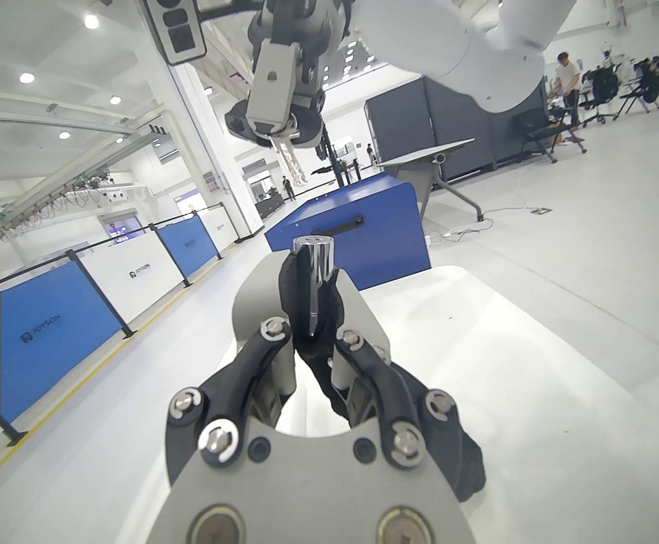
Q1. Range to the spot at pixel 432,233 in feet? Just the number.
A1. 8.1

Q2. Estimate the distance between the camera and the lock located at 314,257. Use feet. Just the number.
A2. 0.4

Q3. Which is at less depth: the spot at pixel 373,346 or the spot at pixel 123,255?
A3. spot at pixel 373,346

